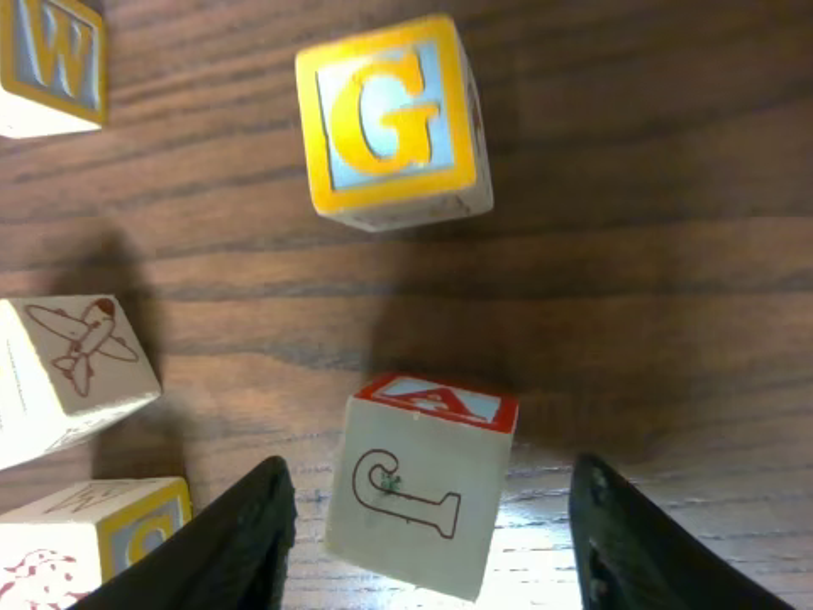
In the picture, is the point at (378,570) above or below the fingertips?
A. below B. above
A
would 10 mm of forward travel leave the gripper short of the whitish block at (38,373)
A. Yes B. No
A
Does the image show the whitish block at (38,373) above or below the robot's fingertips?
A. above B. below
A
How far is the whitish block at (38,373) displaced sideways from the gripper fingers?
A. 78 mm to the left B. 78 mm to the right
A
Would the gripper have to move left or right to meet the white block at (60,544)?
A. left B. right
A
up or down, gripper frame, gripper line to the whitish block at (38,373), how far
12 mm up
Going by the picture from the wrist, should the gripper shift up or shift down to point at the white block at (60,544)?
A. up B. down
B
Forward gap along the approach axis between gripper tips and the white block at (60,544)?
9 mm
